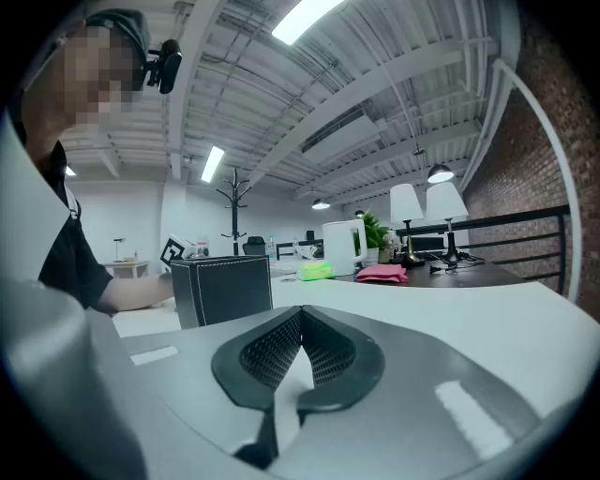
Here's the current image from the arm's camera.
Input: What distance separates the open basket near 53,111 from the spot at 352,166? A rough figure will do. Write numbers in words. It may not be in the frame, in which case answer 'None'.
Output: None
